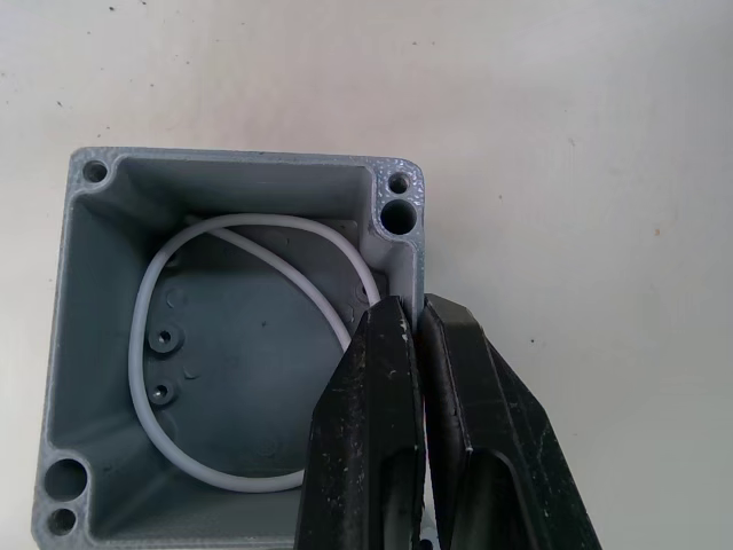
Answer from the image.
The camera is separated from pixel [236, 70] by 14 centimeters.
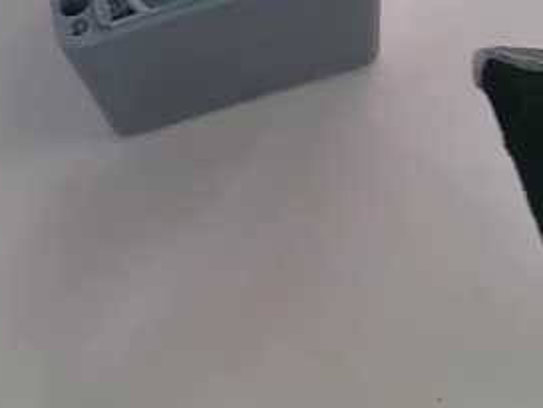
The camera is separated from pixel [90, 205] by 19 centimeters.
